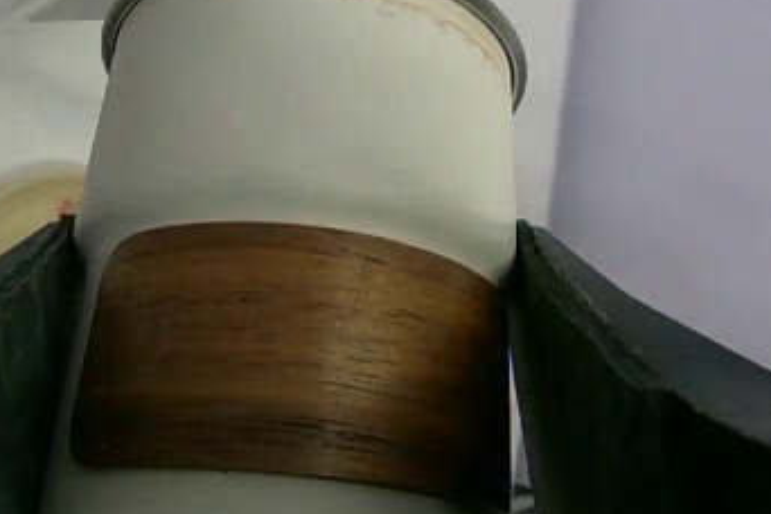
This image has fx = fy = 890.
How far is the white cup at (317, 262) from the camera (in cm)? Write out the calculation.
Actual span ≈ 6.0 cm
Opposite edges: (75, 233), (503, 285)
Apparent span = √((503 - 75)² + (285 - 233)²) = 431 px
Distance = focal length × actual span / apparent span = 890 × 6.0 / 431 = 12.4 cm
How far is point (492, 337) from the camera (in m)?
0.12
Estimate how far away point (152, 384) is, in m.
0.10
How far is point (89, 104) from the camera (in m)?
0.48
